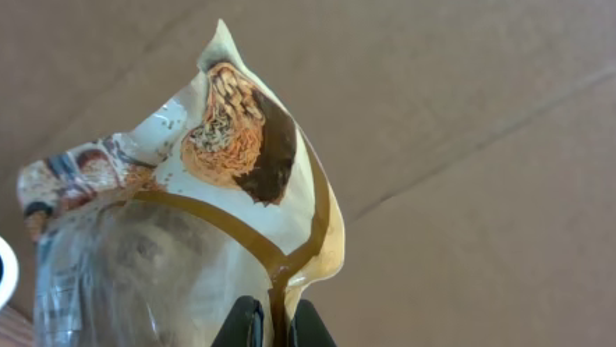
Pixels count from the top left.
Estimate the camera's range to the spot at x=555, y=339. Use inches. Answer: Roughly 12.1 in from the viewpoint.
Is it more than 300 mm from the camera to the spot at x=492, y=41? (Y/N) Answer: N
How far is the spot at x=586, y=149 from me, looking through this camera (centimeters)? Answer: 23.6 cm.
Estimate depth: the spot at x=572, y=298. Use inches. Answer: Estimated at 11.4 in.
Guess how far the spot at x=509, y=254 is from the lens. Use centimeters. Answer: Around 27.2 cm.
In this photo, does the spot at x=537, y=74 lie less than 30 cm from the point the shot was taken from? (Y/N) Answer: Y
